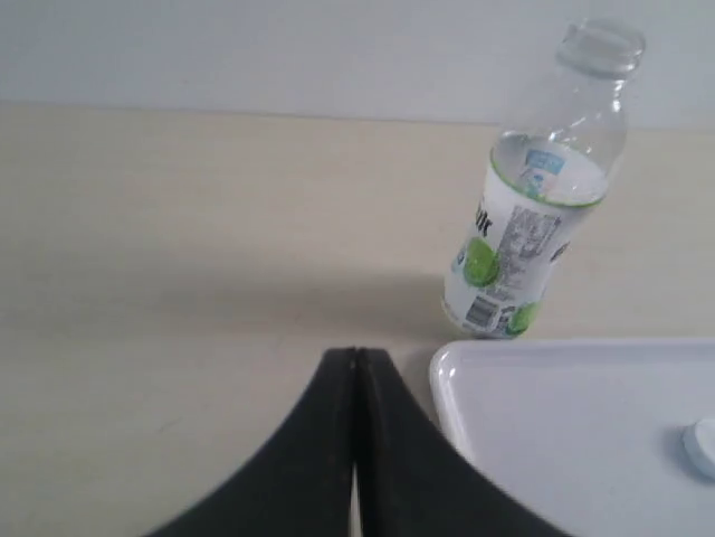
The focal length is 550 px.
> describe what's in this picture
a clear bottle with a white and green label stands on a light wooden surface beside a pale tray holding a small white round object, with a dark gripper in the foreground.
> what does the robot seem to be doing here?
probably putting the cap on a bottle
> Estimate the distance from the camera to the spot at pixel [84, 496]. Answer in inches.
Approximately 11.3 in.
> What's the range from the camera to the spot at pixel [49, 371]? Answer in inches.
Approximately 13.2 in.
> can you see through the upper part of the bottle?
yes, the upper part of the bottle is clear.
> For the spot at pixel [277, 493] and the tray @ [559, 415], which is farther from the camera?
The tray @ [559, 415].
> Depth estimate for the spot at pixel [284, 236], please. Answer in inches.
Approximately 17.8 in.
